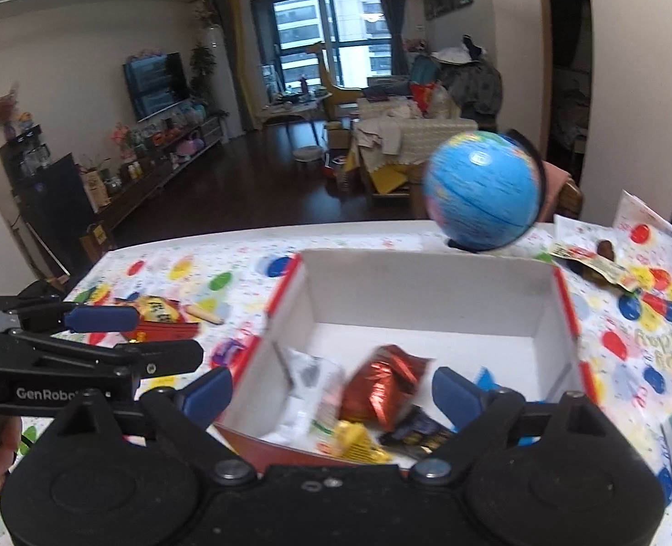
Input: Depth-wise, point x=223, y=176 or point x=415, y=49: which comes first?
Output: Point x=223, y=176.
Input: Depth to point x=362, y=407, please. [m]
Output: Around 0.28 meters.
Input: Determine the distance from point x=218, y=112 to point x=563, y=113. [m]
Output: Around 4.15 meters.
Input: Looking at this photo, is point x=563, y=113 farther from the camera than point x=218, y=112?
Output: No.
